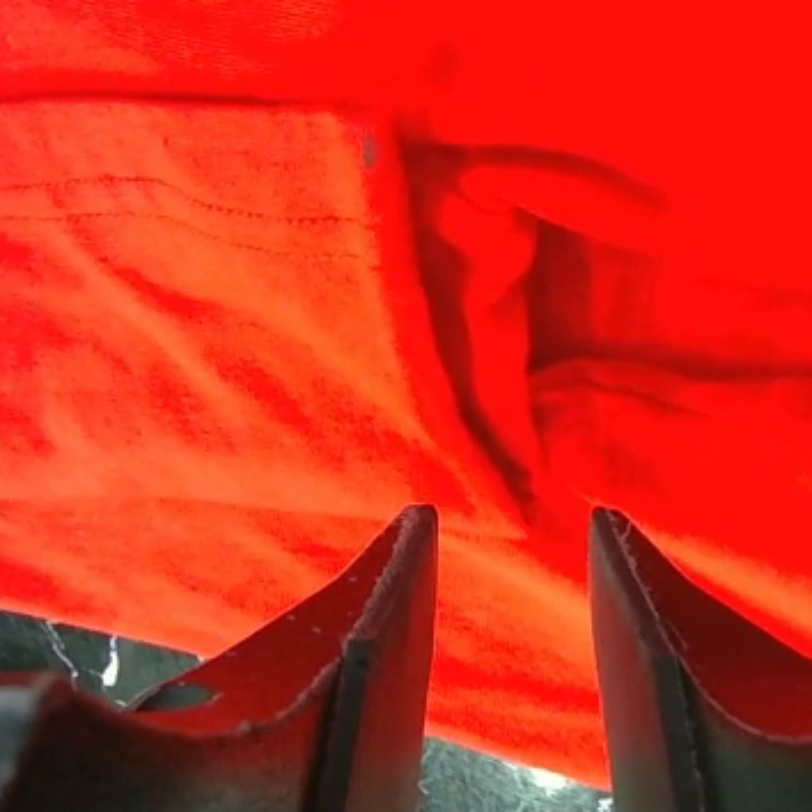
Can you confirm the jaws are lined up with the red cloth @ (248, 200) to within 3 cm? nope
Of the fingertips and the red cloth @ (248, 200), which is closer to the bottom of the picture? the fingertips
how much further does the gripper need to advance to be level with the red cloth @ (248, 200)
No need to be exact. 4 cm
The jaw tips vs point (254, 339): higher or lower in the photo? lower
